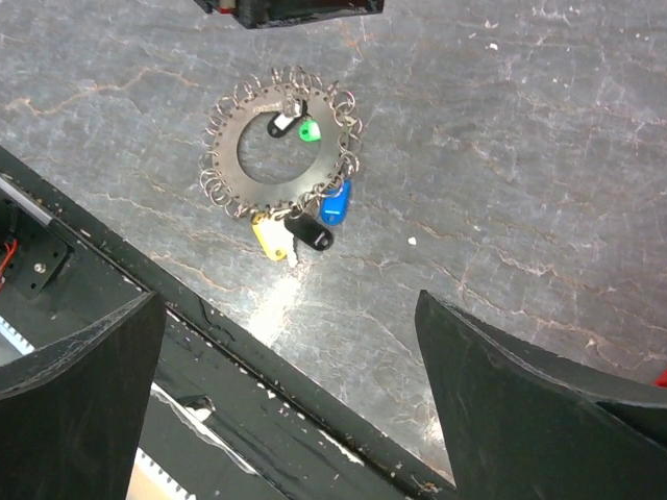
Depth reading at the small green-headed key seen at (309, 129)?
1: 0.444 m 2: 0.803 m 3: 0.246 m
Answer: 1
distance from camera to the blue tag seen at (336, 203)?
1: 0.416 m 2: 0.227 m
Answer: 1
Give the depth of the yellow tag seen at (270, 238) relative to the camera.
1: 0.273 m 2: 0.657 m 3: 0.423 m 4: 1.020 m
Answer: 3
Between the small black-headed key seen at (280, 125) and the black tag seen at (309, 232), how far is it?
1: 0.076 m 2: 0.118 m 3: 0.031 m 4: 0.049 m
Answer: 2
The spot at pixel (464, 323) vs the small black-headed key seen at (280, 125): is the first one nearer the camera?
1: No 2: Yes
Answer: 2
